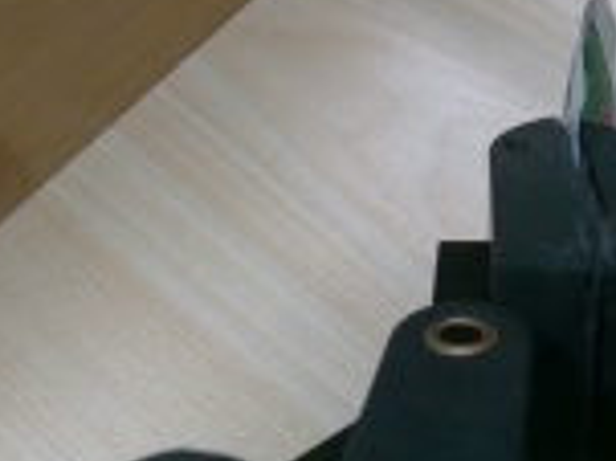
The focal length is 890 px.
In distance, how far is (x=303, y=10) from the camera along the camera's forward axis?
22.5cm

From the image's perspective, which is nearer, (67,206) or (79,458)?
(79,458)

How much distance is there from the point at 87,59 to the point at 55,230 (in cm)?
3.9

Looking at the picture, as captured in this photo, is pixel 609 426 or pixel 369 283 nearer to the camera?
pixel 609 426

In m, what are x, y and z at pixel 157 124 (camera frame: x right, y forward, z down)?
(-0.034, 0.219, -0.026)

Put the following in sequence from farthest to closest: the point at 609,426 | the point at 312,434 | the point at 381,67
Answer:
the point at 381,67 → the point at 312,434 → the point at 609,426

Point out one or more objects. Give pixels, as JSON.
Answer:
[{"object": "single tea sachet", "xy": [597, 67]}]

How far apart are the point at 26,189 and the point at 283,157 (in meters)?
0.057

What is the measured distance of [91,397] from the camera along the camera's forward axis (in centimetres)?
19.6

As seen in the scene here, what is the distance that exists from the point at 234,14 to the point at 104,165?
0.161ft

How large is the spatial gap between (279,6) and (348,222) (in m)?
0.064

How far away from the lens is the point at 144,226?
20.9 centimetres

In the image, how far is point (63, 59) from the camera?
0.196 meters

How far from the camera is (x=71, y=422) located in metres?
0.195

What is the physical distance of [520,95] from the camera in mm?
204

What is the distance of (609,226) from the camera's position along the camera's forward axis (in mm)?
85

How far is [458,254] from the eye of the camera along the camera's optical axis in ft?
0.320

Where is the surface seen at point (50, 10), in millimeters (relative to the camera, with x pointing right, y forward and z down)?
(-50, 186, -44)
